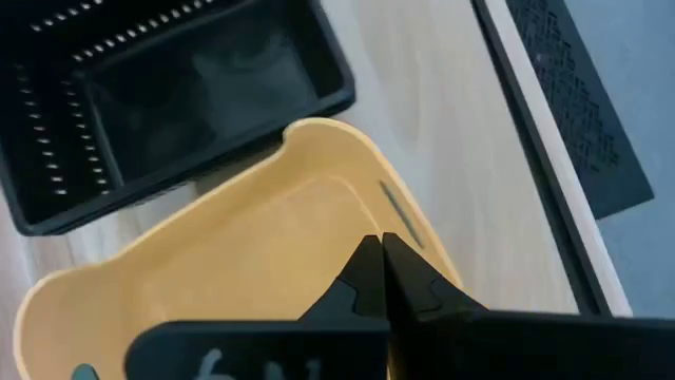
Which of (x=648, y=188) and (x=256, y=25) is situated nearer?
(x=256, y=25)

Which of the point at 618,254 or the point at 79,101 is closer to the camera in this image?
the point at 79,101

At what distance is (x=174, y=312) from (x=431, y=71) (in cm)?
20.7

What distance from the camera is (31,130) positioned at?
0.167m

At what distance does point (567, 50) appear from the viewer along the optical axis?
21.19 inches

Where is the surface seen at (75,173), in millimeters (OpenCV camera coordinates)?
(-141, -10, 178)

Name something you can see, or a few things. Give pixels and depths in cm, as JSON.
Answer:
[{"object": "orange basket", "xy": [211, 274], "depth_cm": 18.3}]

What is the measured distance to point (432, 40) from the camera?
21.7 centimetres

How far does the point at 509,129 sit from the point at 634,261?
47.36 inches

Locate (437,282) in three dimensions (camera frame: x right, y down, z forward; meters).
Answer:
(0.020, 0.019, 0.072)

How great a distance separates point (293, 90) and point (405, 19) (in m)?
0.086

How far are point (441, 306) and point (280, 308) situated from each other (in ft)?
0.462

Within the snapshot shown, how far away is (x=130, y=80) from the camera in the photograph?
0.211m

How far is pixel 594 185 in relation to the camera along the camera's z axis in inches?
20.25

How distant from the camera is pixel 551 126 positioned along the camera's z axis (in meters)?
0.243

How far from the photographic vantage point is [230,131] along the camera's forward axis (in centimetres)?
21.3

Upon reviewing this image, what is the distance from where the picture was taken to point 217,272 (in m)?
0.183

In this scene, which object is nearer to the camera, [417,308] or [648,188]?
[417,308]
